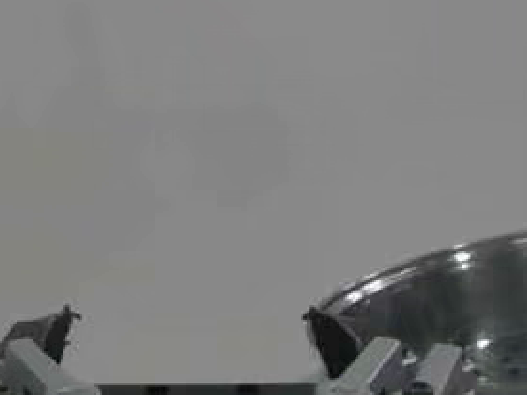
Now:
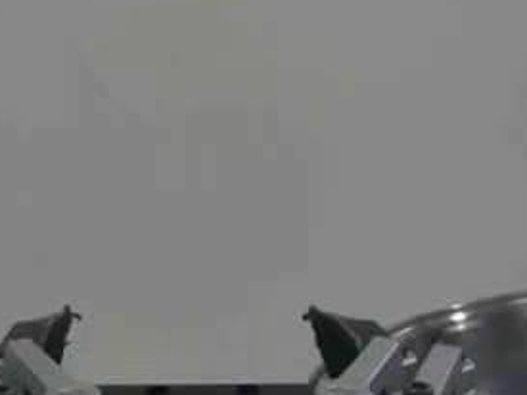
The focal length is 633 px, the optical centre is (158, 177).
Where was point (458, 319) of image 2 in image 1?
[461, 259]
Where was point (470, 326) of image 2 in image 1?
[472, 267]
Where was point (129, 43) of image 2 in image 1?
out of view
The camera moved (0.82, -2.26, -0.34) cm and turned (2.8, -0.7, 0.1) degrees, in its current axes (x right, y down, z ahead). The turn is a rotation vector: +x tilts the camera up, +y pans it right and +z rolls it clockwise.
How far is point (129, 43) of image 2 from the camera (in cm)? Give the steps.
In image 1: out of view, so can't triangulate
Depth ≈ 58.5 cm
